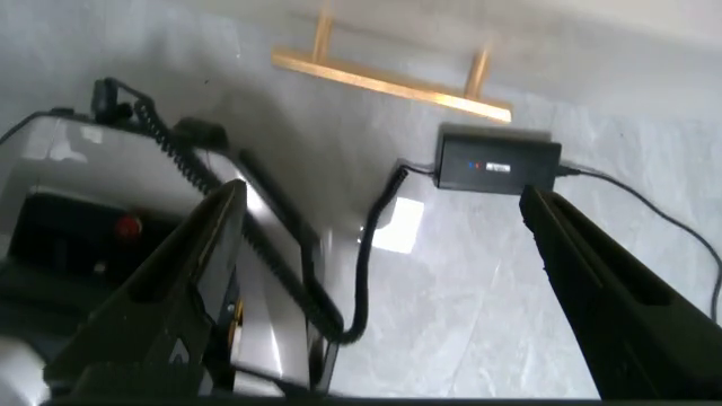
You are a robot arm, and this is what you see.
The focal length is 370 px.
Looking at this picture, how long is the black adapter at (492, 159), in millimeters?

close to 221mm

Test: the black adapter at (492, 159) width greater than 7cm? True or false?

true

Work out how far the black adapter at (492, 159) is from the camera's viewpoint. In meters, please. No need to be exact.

The depth is 0.68m.

